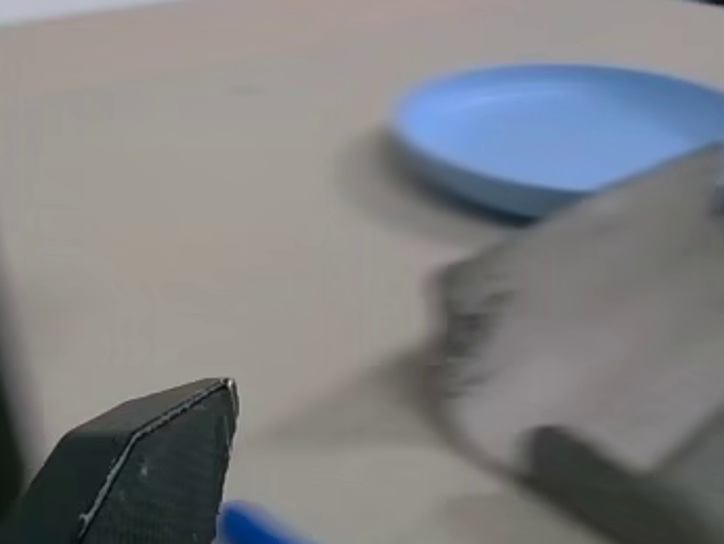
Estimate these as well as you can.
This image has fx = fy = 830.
Tell me which of the surface at <466, 76> and the surface at <192, 389> is more distant from the lens.

surface at <466, 76>

I wonder if the surface at <672, 343> is further away from the camera than the surface at <359, 479>. (Y/N)

Y.

how far is it the surface at <685, 471> to the surface at <448, 82>
[centimetres]

30.0

If you measured from the camera, would the surface at <685, 471> or the surface at <624, 414> be closer?

surface at <685, 471>

I want to know how far the surface at <448, 82> is from the camera. [centimetres]

42.2

